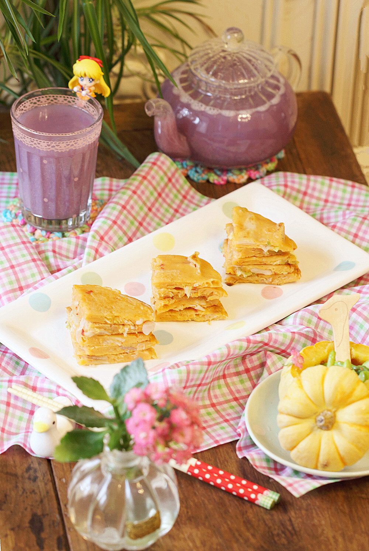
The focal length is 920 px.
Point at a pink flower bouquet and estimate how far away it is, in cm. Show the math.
Position in the image: (133, 419)
Opposite edges: (59, 413), (199, 419)
Size in the image = sqrt((199 - 59)^2 + (419 - 413)^2) = 140 px
True size ≈ 8.9 cm
Distance from the camera = focal length * true size / size in the image = 920 * 8.9 / 140 = 58.5 cm
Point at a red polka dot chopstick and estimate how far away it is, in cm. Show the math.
Position in the image: (229, 482)
Opposite edges: (171, 459), (277, 501)
Size in the image = sqrt((277 - 171)^2 + (501 - 459)^2) = 114 px
True size ≈ 8.5 cm
Distance from the camera = focal length * true size / size in the image = 920 * 8.5 / 114 = 68.6 cm
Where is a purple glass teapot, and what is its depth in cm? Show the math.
Position in the image: (227, 104)
Opposite edges: (156, 140), (300, 66)
Size in the image = sqrt((300 - 156)^2 + (140 - 66)^2) = 162 px
True size ≈ 17.2 cm
Distance from the camera = focal length * true size / size in the image = 920 * 17.2 / 162 = 97.7 cm
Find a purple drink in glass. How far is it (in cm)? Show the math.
Position in the image: (56, 156)
Opposite edges: (55, 88), (56, 230)
Size in the image = sqrt((56 - 55)^2 + (230 - 88)^2) = 142 px
True size ≈ 13.8 cm
Distance from the camera = focal length * true size / size in the image = 920 * 13.8 / 142 = 89.4 cm
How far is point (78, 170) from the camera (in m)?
0.89
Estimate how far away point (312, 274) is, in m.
0.89
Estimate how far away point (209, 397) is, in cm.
75.1
